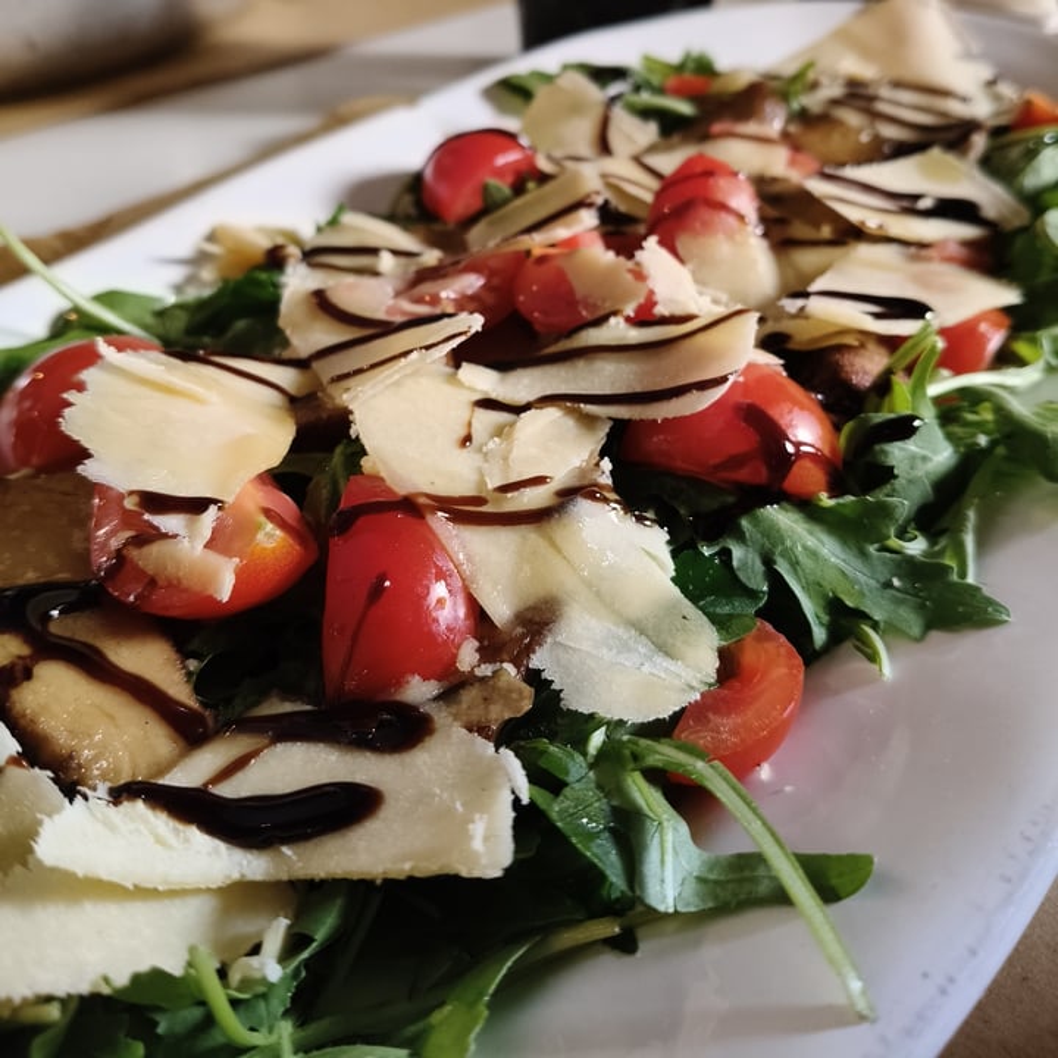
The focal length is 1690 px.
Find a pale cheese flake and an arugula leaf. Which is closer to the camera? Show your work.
Pale cheese flake: at (384, 842), depth ≈ 18.9 cm
Arugula leaf: at (853, 570), depth ≈ 22.9 cm
Comparison: 18.9 < 22.9
Closer: pale cheese flake
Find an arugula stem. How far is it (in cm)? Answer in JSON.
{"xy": [770, 854], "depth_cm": 19.0}
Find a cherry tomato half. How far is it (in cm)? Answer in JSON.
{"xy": [390, 598], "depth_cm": 20.8}
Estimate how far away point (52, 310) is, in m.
0.30
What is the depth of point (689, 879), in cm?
19.2
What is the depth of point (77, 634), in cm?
21.9
